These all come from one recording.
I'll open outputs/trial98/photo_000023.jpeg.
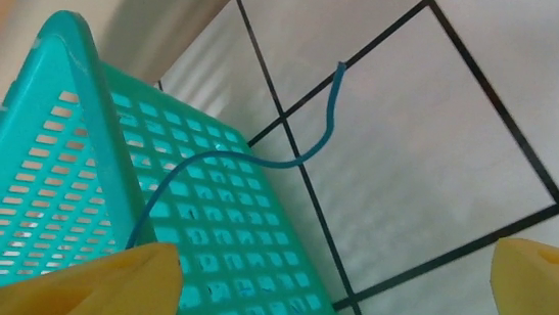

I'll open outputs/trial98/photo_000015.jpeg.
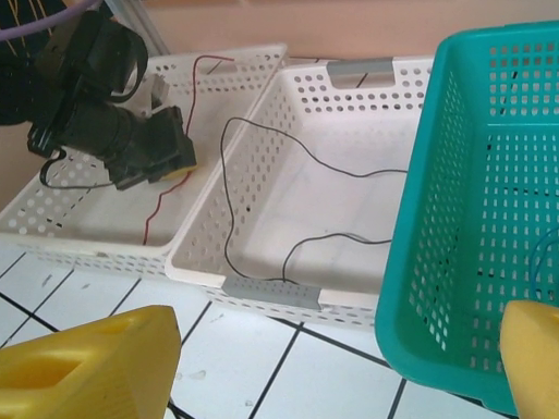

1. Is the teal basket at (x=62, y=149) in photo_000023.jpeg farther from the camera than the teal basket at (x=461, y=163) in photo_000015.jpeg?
No
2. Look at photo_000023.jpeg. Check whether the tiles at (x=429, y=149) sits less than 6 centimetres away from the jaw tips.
No
